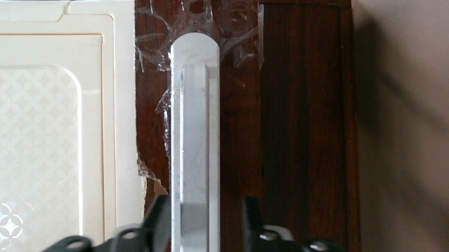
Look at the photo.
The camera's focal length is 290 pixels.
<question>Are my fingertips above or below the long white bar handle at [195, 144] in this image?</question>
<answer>Below.</answer>
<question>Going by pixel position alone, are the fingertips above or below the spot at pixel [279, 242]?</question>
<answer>Above.</answer>
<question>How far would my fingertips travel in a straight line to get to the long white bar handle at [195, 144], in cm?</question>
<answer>About 3.6 centimeters.</answer>
